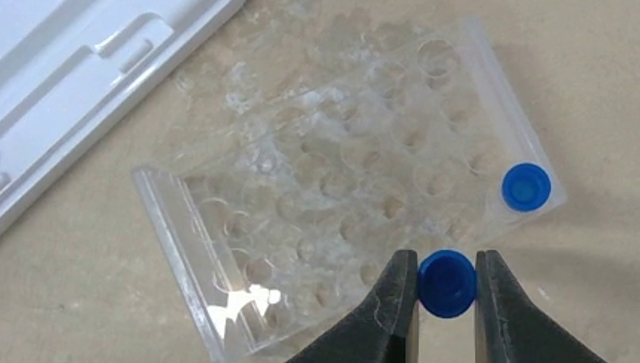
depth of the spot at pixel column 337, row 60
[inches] Depth: 10.6 inches.
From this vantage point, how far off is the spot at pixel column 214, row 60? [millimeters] About 278 millimeters.
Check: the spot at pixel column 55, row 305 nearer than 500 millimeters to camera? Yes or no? Yes
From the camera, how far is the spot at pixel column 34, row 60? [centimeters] 27.3 centimeters.
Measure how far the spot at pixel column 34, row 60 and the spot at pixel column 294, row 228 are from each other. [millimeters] Approximately 117 millimeters.
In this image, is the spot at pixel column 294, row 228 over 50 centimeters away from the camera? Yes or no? No
